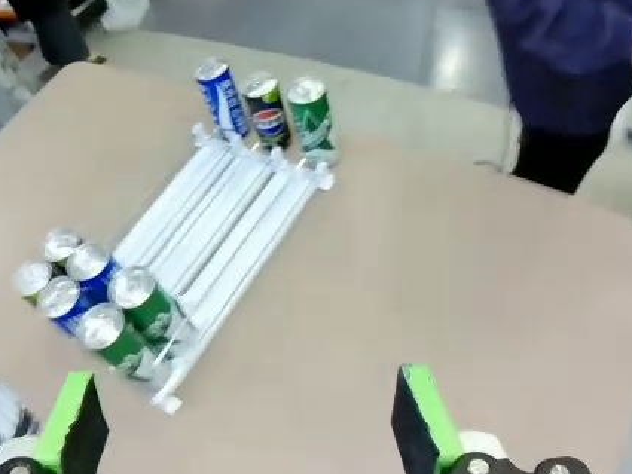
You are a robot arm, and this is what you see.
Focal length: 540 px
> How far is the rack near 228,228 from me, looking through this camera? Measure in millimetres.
Estimated at 730 millimetres.
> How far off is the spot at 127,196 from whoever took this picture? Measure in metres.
I'd say 0.804 metres.
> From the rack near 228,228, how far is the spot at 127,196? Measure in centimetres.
Somewhere around 19.5 centimetres.
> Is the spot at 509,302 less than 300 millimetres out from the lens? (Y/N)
N
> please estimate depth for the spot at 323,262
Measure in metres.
Roughly 0.682 metres from the viewpoint.
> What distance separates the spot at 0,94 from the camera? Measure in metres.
Roughly 2.177 metres from the viewpoint.
